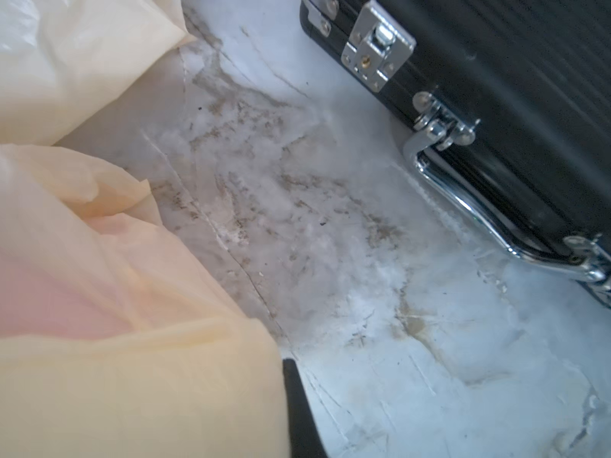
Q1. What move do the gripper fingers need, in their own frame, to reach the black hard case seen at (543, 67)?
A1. Looks like 0.102 m right, 0.095 m up and 0.054 m forward.

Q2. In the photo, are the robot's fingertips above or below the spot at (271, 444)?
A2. In the photo, the robot's fingertips are above the spot at (271, 444).

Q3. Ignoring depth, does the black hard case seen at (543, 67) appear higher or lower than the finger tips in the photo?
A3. The black hard case seen at (543, 67) is higher in the photo.

